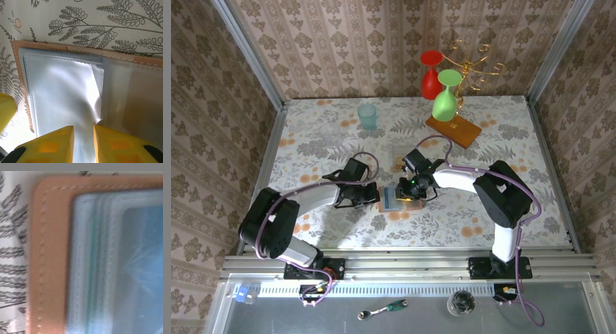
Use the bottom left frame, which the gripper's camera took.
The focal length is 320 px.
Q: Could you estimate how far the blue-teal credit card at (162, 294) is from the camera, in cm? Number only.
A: 12.7
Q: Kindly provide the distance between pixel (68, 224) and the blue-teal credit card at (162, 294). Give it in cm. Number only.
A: 5.2
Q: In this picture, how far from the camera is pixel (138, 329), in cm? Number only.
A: 12.3
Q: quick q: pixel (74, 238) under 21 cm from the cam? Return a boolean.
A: true
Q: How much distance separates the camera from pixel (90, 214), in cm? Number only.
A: 9.8
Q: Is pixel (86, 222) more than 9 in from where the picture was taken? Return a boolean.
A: false
